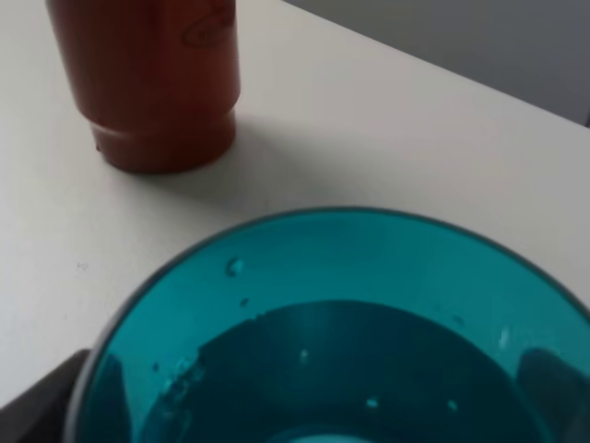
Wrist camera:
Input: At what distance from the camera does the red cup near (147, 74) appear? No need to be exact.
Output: About 22 cm.
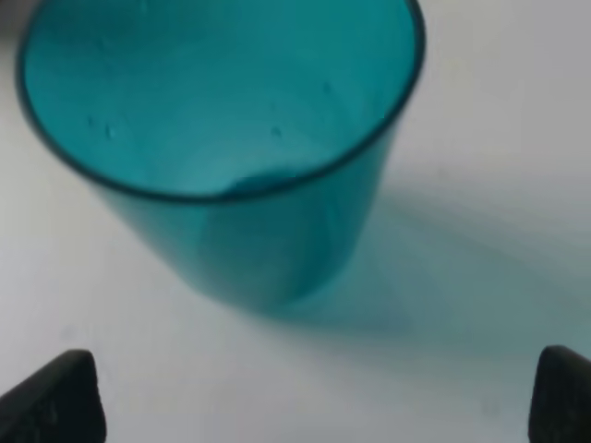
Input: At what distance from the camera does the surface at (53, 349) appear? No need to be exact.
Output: About 18 cm.
